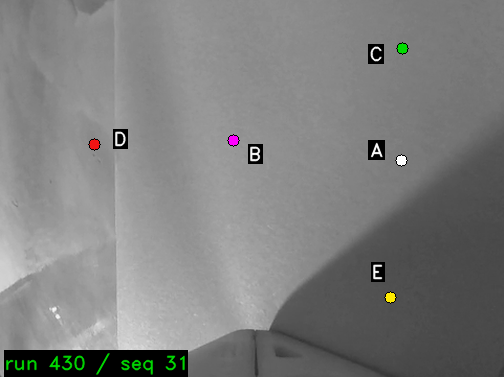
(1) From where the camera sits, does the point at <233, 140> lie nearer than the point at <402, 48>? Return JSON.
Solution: {"estimate": false}
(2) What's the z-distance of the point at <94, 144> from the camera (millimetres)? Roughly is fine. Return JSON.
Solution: {"estimate_mm": 124}
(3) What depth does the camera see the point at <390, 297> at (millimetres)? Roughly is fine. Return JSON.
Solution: {"estimate_mm": 67}
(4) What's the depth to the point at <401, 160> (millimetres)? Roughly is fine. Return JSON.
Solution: {"estimate_mm": 61}
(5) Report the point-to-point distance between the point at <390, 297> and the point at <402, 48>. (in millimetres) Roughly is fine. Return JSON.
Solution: {"estimate_mm": 39}
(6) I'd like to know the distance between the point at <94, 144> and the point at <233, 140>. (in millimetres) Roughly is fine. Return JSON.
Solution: {"estimate_mm": 59}
